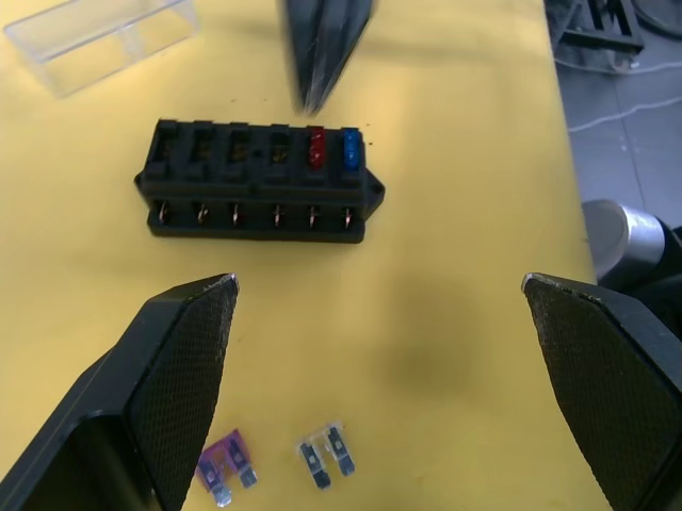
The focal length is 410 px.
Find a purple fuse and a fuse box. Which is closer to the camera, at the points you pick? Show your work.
Purple fuse: at (233, 461), depth ~ 13.9 cm
Fuse box: at (261, 183), depth ~ 16.5 cm
Comparison: 13.9 < 16.5
Closer: purple fuse
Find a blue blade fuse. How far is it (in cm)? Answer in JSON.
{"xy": [350, 149], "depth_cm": 17.0}
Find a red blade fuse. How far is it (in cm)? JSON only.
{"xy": [315, 149], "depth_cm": 16.9}
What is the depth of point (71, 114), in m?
0.22
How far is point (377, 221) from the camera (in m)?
0.19
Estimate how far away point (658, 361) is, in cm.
6.1
